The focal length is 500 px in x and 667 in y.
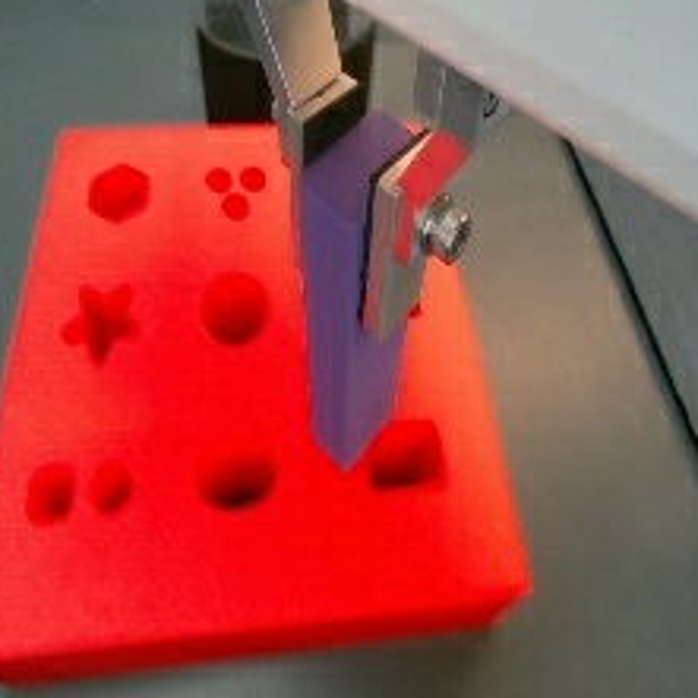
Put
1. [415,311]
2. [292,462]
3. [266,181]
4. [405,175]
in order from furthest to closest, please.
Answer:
1. [266,181]
2. [415,311]
3. [292,462]
4. [405,175]

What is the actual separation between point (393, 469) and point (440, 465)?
28 millimetres

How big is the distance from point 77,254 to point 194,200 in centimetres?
6.6

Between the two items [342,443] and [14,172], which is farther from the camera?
[14,172]

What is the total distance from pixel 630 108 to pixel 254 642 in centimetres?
19.4

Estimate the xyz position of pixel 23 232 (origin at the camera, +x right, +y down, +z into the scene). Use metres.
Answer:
(-0.217, -0.059, 0.318)

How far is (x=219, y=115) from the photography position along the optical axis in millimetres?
350

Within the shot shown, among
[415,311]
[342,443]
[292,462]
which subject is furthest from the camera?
[415,311]

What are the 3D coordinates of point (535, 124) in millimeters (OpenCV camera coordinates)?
(154, -139, 421)

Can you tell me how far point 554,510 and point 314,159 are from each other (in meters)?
0.213

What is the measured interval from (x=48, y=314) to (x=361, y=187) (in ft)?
0.612

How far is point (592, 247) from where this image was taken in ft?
1.193

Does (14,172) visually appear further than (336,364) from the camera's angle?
Yes

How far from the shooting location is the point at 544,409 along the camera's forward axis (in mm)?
299

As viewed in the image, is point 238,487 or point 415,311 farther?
point 415,311

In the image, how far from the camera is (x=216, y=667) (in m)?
0.219

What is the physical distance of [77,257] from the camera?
0.825 feet

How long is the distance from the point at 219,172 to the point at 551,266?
22.7cm

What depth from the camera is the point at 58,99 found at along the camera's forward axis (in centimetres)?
38.1

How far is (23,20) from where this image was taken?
1.385 feet

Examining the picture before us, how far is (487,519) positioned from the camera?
214 mm

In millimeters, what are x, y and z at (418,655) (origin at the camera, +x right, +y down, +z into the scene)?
(33, 109, 231)

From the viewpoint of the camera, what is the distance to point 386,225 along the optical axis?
0.112 meters
